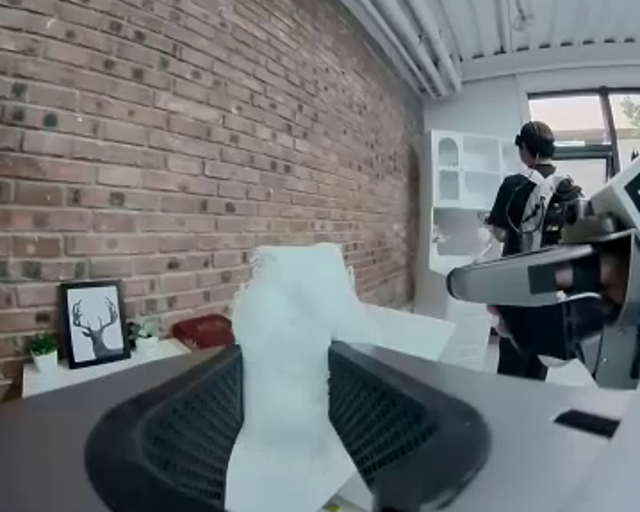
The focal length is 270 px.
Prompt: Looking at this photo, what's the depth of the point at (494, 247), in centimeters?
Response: approx. 222.1 centimeters

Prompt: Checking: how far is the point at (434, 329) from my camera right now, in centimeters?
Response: approx. 96.8 centimeters

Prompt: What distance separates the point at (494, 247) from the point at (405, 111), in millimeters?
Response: approx. 1469 millimeters

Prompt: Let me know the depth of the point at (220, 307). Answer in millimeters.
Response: approx. 871 millimeters

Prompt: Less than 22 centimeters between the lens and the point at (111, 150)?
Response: no

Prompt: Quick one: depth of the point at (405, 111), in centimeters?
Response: approx. 226.8 centimeters

